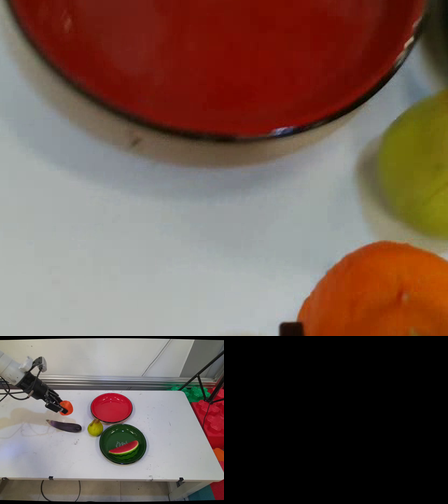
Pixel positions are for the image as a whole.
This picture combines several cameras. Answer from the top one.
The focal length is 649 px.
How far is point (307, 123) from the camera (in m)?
0.355
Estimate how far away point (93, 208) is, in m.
0.358
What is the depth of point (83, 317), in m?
0.339
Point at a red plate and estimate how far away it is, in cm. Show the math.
Position in the image: (212, 49)
Opposite edges: (45, 60), (403, 60)
Size in the image = 403 - 45 = 358 px
Actual size ~ 19.5 cm
Depth = focal length * actual size / size in the image = 649 * 19.5 / 358 = 35.4 cm
